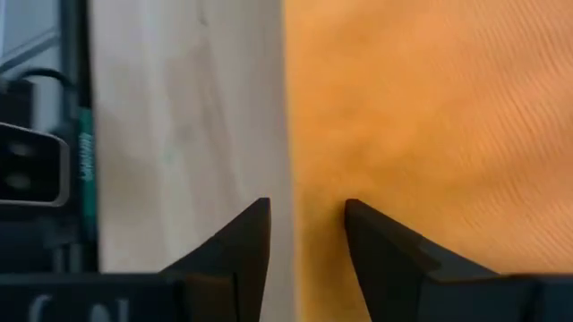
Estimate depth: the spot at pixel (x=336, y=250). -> 0.120 meters.
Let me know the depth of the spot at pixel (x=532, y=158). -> 0.103 meters.
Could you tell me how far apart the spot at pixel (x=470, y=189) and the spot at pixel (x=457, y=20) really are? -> 0.070 meters.
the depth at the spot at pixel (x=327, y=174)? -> 0.127 meters.
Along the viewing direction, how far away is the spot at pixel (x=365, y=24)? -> 0.133 meters.
